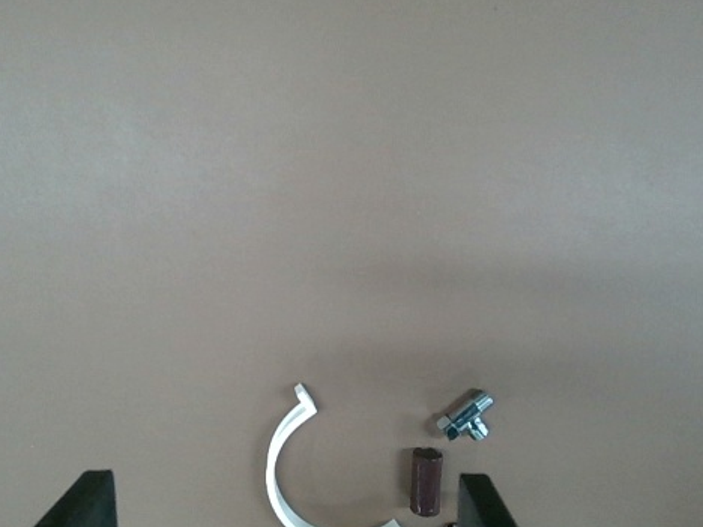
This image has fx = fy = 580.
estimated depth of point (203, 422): 22 in
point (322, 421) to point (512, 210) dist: 11 in
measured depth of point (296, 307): 22 in
